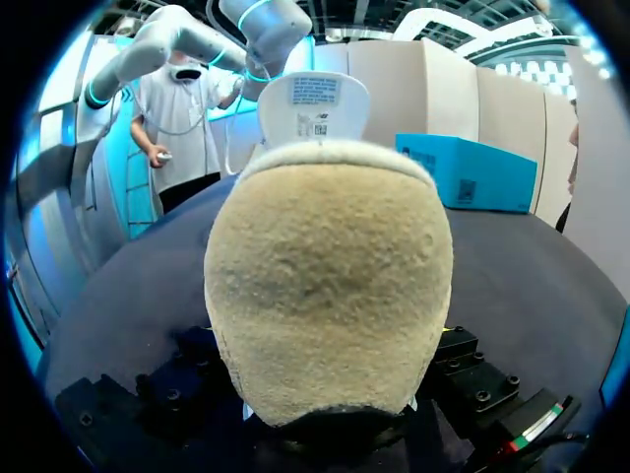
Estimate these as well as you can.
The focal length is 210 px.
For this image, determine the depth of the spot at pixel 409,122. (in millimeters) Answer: 1433 millimeters
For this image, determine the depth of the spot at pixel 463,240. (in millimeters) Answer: 244 millimeters
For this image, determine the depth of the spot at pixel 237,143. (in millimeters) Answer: 1641 millimeters
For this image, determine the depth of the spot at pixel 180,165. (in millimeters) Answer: 611 millimeters
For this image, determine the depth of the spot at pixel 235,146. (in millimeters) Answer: 1652 millimeters
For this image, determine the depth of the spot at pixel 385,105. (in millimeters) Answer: 1451 millimeters
